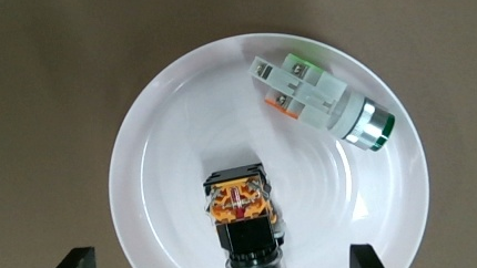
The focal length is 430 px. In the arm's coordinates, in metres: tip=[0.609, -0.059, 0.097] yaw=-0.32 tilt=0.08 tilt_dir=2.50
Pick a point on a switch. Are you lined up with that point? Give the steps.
Switch: at (245, 226)
Spot straight below the gripper: (240, 192)
Gap right in the image ≈ 0.002 m
Gap up in the image ≈ -0.019 m
Image right, in the arm's axes = (cos(yaw), sin(yaw)) = (cos(-0.32), sin(-0.32)) = (0.949, -0.315)
Image up, in the arm's axes = (-sin(yaw), cos(yaw)) = (0.315, 0.949)
Move = gap right · image right + gap up · image up = 0.002 · (0.949, -0.315) + (-0.019) · (0.315, 0.949) = (-0.004, -0.019) m
Goal = tip + move = (0.609, -0.059) + (-0.004, -0.019) = (0.605, -0.078) m
Length of the move = √((-0.004)² + (-0.019)²) = 0.019 m
Lined up (within 0.02 m)? 0.019 < 0.02, so yes
